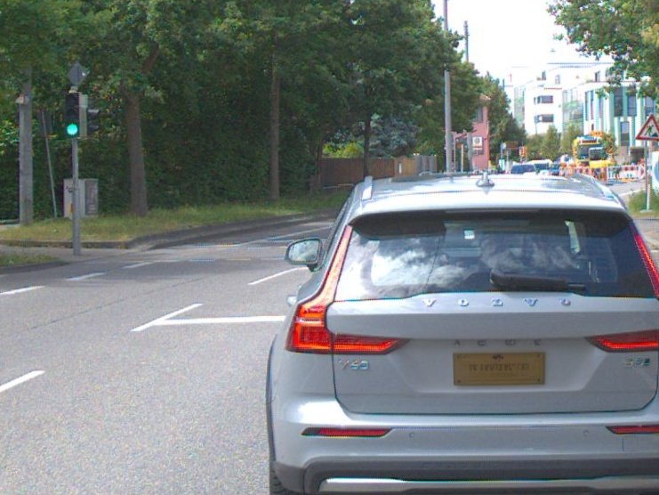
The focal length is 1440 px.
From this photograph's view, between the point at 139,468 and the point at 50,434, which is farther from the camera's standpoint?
the point at 50,434

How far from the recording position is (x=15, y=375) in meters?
12.0

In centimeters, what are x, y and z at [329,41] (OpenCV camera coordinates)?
(0, -774, 5650)

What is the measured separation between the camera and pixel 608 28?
3852 cm

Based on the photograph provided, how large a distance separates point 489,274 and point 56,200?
39.1 metres

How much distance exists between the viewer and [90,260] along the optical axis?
2912 cm

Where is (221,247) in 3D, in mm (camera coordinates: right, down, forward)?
(-2482, -26, 33467)

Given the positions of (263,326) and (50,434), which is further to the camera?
(263,326)

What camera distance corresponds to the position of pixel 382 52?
1890 inches

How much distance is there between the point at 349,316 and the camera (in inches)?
213

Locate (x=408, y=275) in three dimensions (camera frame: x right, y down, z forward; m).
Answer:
(0.33, 0.11, 6.00)

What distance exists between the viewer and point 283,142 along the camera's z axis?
59972mm

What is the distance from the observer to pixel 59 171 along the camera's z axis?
47.4 metres

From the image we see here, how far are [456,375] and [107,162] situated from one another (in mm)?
42353

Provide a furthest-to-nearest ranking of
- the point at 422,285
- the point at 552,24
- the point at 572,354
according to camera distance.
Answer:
the point at 552,24
the point at 422,285
the point at 572,354

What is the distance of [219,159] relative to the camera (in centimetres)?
5392

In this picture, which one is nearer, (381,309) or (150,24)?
(381,309)

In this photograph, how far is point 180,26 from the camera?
113 ft

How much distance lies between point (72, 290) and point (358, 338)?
1641 cm

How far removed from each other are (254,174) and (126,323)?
136ft

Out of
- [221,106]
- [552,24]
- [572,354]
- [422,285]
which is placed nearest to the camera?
[572,354]

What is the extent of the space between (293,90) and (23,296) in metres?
33.2

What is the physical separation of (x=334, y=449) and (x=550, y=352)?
34.2 inches
